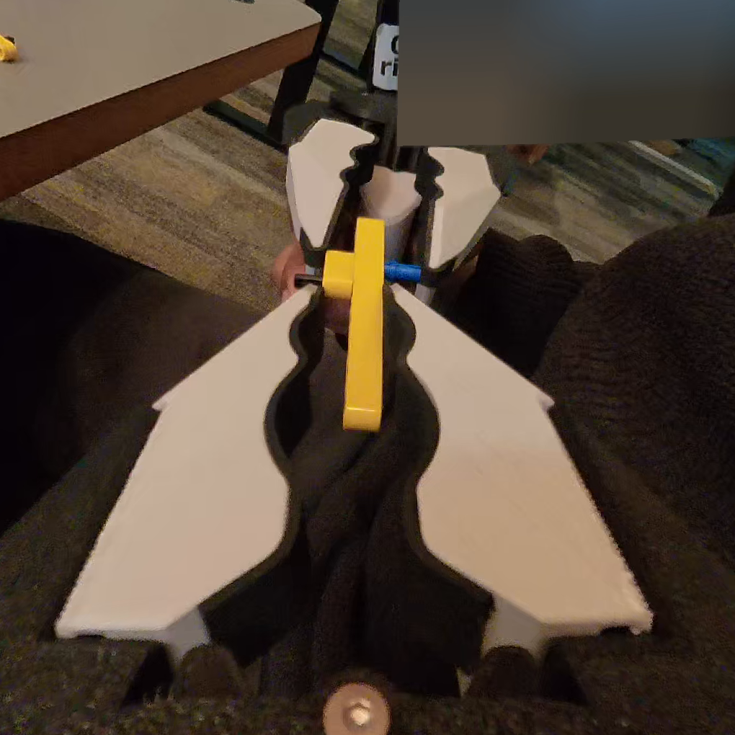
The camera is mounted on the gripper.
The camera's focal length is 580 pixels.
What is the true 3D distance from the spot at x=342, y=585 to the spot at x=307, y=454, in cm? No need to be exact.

8 cm

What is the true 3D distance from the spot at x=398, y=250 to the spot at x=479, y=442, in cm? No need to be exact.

17 cm

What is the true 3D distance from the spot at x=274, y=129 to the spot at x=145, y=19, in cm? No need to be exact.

158 cm

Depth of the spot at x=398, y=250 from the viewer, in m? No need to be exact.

0.25 m

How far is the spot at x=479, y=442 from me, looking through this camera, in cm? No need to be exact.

9 cm

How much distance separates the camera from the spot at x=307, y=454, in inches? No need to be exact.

13 in

